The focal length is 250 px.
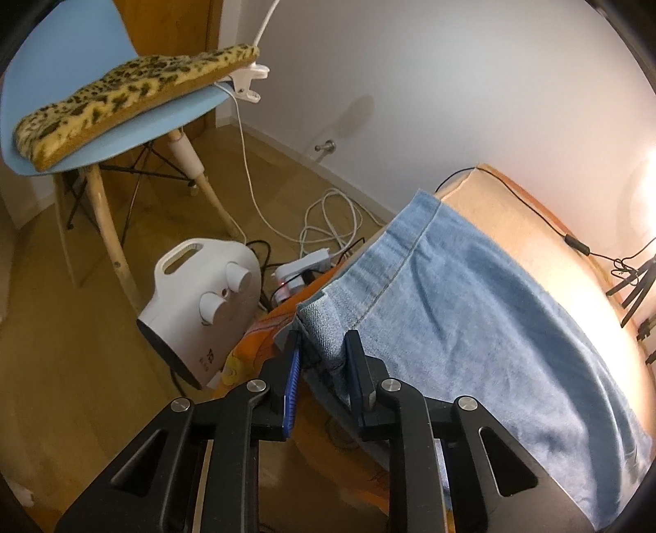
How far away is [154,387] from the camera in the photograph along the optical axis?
0.384m

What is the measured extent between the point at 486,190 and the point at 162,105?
471 millimetres

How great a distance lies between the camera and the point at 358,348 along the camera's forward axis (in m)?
0.101

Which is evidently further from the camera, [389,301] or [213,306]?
[213,306]

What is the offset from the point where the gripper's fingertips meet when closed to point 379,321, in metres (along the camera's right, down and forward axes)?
(0.032, -0.006, 0.011)

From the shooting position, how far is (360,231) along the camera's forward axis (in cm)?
71.5

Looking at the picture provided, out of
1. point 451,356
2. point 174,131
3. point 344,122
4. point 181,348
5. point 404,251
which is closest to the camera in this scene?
point 451,356

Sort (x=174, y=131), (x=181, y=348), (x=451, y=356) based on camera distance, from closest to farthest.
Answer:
(x=451, y=356), (x=181, y=348), (x=174, y=131)

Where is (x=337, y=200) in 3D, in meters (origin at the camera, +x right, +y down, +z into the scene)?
(0.043, -0.232, 0.782)

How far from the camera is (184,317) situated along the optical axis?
248 mm

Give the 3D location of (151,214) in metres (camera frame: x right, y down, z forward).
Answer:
(-0.536, -0.180, 0.625)

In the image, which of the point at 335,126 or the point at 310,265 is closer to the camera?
the point at 310,265

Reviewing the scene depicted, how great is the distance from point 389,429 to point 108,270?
2.544 ft

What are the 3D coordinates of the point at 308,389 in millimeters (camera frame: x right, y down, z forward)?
(-8, 58, 114)

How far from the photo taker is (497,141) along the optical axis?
1.338 ft

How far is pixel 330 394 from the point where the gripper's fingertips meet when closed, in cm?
3.3

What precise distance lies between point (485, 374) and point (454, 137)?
22.56 inches

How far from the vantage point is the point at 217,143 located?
0.950 meters

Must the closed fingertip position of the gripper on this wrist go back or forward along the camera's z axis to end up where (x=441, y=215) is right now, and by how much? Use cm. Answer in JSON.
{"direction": "forward", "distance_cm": 7.7}

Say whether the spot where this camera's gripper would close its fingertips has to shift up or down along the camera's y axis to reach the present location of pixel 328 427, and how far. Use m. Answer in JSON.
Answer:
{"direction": "down", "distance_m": 0.042}

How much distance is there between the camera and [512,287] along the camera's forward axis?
166mm

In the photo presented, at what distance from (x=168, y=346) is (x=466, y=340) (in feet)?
0.912

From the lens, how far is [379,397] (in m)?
0.075

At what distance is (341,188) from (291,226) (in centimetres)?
26.0

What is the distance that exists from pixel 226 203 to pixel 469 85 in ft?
2.457

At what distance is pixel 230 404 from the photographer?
6.7 cm
